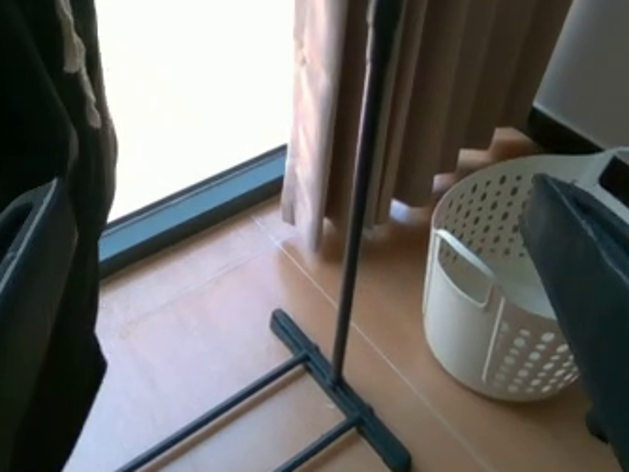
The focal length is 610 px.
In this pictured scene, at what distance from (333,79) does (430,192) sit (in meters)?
0.517

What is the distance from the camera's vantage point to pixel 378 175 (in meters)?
1.414

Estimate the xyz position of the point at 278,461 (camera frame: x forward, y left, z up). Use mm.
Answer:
(1156, 72, -428)

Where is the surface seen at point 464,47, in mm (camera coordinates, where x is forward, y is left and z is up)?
(1323, -313, 399)

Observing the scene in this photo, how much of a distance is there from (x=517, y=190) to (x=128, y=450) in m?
0.958

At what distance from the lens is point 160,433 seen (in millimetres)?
1177

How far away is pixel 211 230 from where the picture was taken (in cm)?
156.3

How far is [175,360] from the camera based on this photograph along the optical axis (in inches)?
50.85

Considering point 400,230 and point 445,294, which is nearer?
point 445,294

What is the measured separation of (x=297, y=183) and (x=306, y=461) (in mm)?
584

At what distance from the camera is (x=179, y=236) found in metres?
1.507

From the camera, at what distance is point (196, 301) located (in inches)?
55.21

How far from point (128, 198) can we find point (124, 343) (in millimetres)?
374

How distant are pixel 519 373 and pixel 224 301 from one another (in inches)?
25.37

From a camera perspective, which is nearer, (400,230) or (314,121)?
(314,121)

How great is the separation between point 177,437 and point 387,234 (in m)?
0.726

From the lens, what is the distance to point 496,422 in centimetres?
123.3

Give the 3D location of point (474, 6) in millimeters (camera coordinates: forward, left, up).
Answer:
(1252, -316, 462)

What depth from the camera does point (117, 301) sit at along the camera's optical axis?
1.391 m

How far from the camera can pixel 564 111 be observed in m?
1.718
